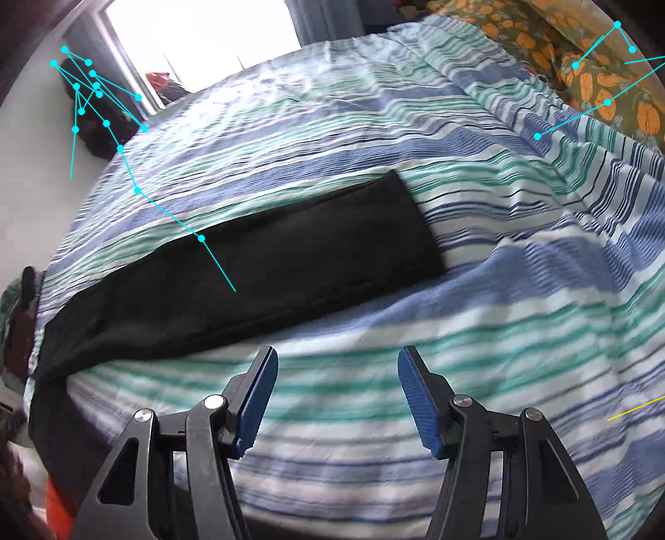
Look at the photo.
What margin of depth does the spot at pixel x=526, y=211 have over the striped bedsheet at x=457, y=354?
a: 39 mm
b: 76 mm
a: 39 mm
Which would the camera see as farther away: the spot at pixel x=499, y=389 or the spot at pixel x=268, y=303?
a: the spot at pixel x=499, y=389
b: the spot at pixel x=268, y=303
b: the spot at pixel x=268, y=303
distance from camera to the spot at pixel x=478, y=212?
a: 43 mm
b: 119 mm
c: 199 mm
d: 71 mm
c: 199 mm
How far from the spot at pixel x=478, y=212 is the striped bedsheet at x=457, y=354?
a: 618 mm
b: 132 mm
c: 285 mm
b: 132 mm
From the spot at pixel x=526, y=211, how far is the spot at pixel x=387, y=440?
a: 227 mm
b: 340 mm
a: 227 mm
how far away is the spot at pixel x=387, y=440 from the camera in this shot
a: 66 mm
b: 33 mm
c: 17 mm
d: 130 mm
d: 130 mm
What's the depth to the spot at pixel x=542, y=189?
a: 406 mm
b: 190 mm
b: 190 mm
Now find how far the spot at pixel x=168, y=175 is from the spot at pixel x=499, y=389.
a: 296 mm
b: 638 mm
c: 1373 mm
b: 638 mm
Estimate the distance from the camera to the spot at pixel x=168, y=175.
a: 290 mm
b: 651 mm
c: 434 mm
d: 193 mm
c: 434 mm
